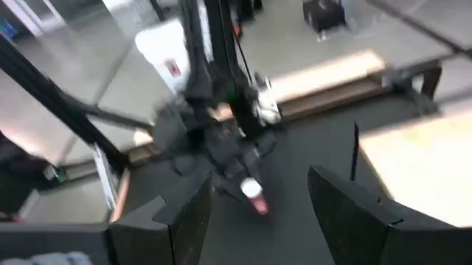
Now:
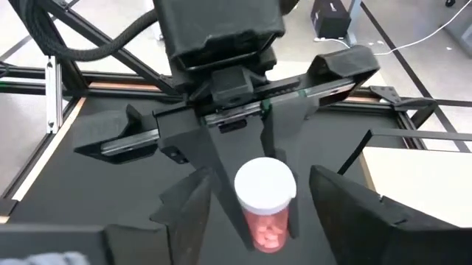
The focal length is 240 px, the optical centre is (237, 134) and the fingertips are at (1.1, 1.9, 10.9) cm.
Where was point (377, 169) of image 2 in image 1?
[380, 160]
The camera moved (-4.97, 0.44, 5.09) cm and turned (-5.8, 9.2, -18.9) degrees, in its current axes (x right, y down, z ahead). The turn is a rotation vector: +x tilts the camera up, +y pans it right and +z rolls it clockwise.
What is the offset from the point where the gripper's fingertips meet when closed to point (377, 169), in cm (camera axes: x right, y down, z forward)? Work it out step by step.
Match in image 1: (380, 160)
Lens distortion: small
With the camera's turn undone = (380, 160) rotated by (5.8, -9.2, 18.9) degrees = (320, 170)
Parallax in x = 320 - 377 = -57 px
Pixels from centre = 320 - 237 = 83 px
Depth = (focal length * move right - pixels from centre * move ahead) / parallax = (240 * (-4.97) - 83 * 5.09) / (-57) = (-1192.8 - 422.47) / (-57) = -1615.27 / (-57) = 28.3 cm
Right of the camera ~ 16.8 cm
Down from the camera ~ 4.2 cm
Offset = (right, down, depth) - fingertips = (16.8, 4.2, 28.3) - (1.1, 1.9, 10.9) = (15.7, 2.3, 17.4) cm
If I closed now, would that point be between the fingertips? no
